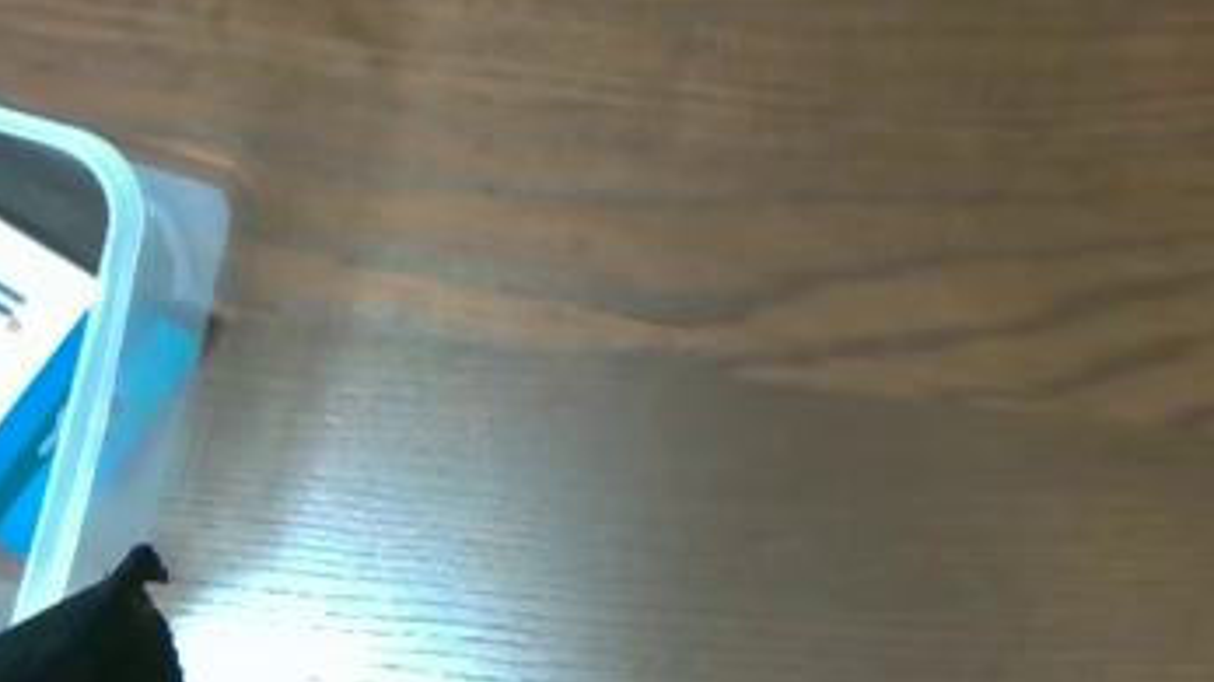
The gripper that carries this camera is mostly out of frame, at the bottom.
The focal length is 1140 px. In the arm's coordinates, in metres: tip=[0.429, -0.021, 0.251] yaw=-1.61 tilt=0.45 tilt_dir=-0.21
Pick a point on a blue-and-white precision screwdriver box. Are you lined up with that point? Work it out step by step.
Blue-and-white precision screwdriver box: at (68, 246)
Spot straight below the gripper: (647, 375)
Offset right in the image ≈ -0.178 m
Offset up in the image ≈ 0.040 m
Image right, in the arm's axes = (cos(yaw), sin(yaw)) = (cos(-1.61), sin(-1.61)) = (-0.039, -0.999)
Image up, in the arm's axes = (-sin(yaw), cos(yaw)) = (0.999, -0.039)
Move = offset right × image right + offset up × image up = -0.178 × (-0.039, -0.999) + 0.040 × (0.999, -0.039) = (0.047, 0.176) m
Target = tip + move = (0.429, -0.021) + (0.047, 0.176) = (0.476, 0.155) m
Length of the move = √(0.047² + 0.176²) = 0.182 m
Lined up (within 0.02 m)? 0.182 ≥ 0.02, so no
